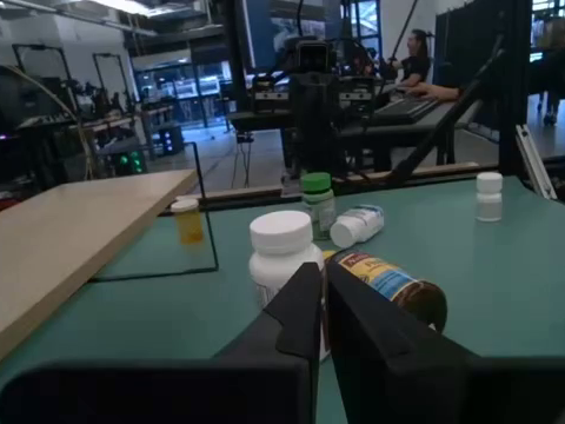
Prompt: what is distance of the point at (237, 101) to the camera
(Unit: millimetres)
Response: 1305

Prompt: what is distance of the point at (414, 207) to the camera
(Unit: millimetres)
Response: 652

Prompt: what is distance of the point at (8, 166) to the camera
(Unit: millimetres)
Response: 3873

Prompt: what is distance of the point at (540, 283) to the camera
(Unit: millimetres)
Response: 401

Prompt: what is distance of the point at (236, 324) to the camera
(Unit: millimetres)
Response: 416

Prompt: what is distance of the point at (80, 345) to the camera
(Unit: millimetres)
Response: 418

